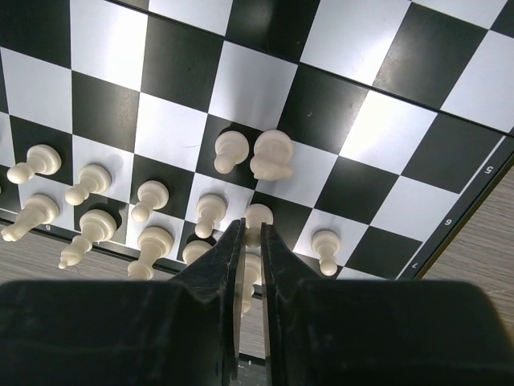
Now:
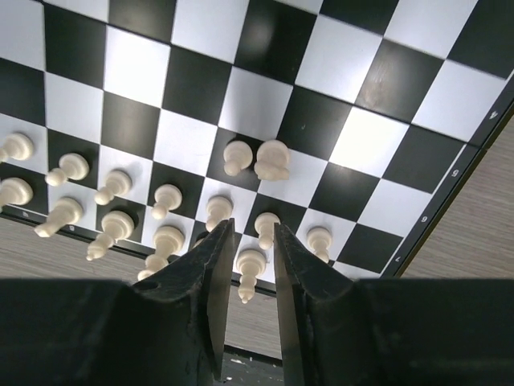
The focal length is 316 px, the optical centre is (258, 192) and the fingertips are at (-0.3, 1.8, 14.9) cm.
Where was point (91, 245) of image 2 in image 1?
[65, 251]
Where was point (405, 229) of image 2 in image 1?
[426, 233]
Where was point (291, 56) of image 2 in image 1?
[296, 27]
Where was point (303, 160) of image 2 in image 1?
[309, 154]
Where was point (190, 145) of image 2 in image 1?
[176, 136]
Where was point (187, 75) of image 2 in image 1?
[170, 51]
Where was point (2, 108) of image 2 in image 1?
out of view
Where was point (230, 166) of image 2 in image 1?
[222, 162]
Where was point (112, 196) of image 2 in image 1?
[88, 194]
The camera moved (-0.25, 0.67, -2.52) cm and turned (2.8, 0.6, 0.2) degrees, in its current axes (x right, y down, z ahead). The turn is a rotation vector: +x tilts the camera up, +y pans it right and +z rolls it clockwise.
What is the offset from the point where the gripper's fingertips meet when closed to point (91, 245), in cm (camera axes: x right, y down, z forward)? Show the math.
In image 1: (65, 251)
Lens distortion: small
Without the rotation = (65, 251) rotated by (-2.8, -0.6, -0.2) degrees = (59, 268)
Parallax in x = 59 - 91 = -32 px
Pixels from centre = 59 - 258 = -199 px
Depth = (focal length × move right - pixels from centre × move ahead) / parallax = (316 × (-0.25) - (-199) × (-2.52)) / (-32) = (-79 - 501.48) / (-32) = -580.48 / (-32) = 18.1 cm
Right of the camera = (x - centre x) × depth / focal length = (91 - 258) × 18.1 / 316 = -9.6 cm
Down from the camera = (y - centre y) × depth / focal length = (245 - 192) × 18.1 / 316 = 3.0 cm
Offset = (right, down, depth) - fingertips = (-9.6, 3.0, 18.1) - (-0.3, 1.8, 14.9) = (-9.3, 1.2, 3.2) cm
Would the fingertips close on that exact spot? no
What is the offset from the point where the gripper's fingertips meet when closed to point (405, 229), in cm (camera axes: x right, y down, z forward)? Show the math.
In image 1: (426, 233)
Lens distortion: small
Without the rotation = (426, 233) rotated by (-2.8, -0.6, -0.2) degrees = (423, 248)
Parallax in y = 248 - 229 = 19 px
Pixels from centre = 248 - 192 = 56 px
Depth = (focal length × move down - pixels from centre × move ahead) / parallax = (316 × 0.67 - 56 × (-2.52)) / 19 = (211.72 - (-141.12)) / 19 = 352.84 / 19 = 18.6 cm
Right of the camera = (x - centre x) × depth / focal length = (405 - 258) × 18.6 / 316 = 8.7 cm
Down from the camera = (y - centre y) × depth / focal length = (229 - 192) × 18.6 / 316 = 2.2 cm
Offset = (right, down, depth) - fingertips = (8.7, 2.2, 18.6) - (-0.3, 1.8, 14.9) = (9.0, 0.4, 3.7) cm
Would the fingertips close on that exact spot? no
